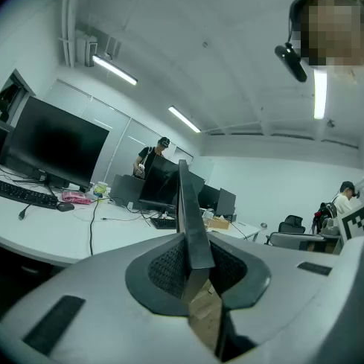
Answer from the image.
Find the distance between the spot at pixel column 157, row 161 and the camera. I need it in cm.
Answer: The camera is 78 centimetres from the spot at pixel column 157, row 161.
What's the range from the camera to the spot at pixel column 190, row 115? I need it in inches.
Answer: 145 inches or so.
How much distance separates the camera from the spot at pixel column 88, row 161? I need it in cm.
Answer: Maybe 54 centimetres.
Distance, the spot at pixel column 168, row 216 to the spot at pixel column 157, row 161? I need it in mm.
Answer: I'd say 506 millimetres.
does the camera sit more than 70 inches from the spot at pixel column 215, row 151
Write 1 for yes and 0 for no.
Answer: 1
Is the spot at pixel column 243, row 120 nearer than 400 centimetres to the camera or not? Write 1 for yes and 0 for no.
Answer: 1
